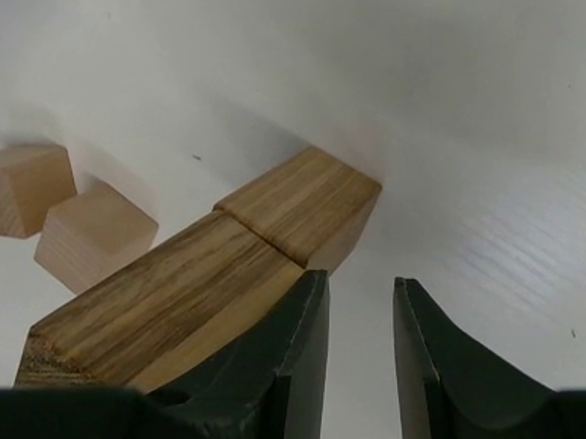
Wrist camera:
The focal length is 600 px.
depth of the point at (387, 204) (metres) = 0.201
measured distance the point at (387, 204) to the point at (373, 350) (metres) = 0.062
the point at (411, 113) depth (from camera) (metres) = 0.185
